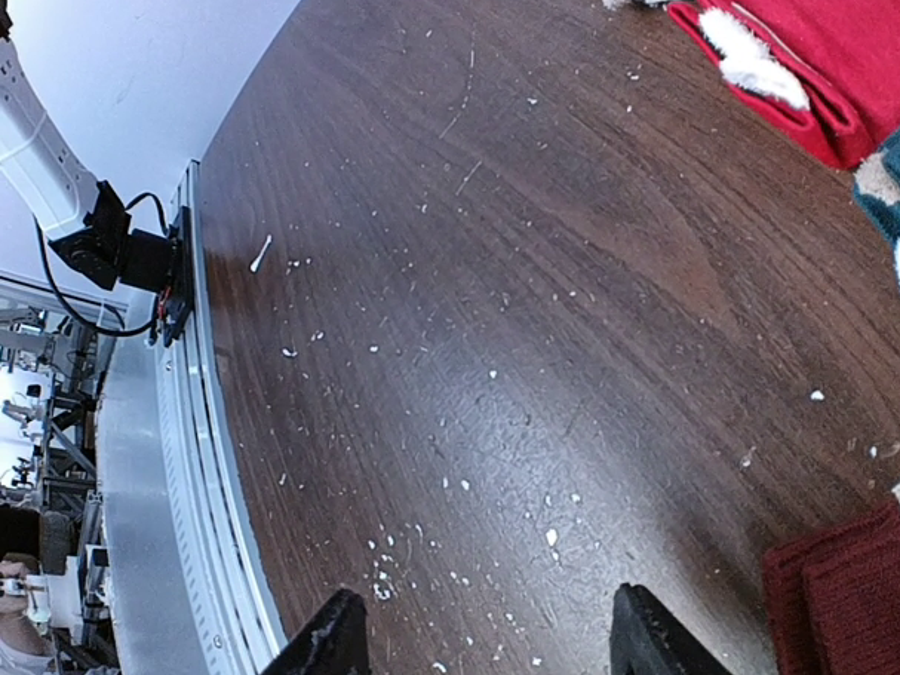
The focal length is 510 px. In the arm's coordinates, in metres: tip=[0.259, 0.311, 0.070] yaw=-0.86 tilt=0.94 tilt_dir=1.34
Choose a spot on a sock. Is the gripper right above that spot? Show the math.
Sock: pixel (865, 55)
Going straight down, the gripper lands at: (613, 575)
Offset right in the picture ≈ 0.110 m
Offset up in the picture ≈ 0.135 m
Picture right, in the arm's axes = (cos(yaw), sin(yaw)) = (cos(-0.86), sin(-0.86)) = (0.652, -0.758)
Picture up, in the arm's axes = (-sin(yaw), cos(yaw)) = (0.758, 0.652)
Move = offset right × picture right + offset up × picture up = 0.110 × (0.652, -0.758) + 0.135 × (0.758, 0.652) = (0.174, 0.005) m
New position = tip + move = (0.259, 0.311) + (0.174, 0.005) = (0.433, 0.316) m
Length of the move = √(0.174² + 0.005²) = 0.174 m
Lined up (within 0.02 m)? 0.174 ≥ 0.02, so no
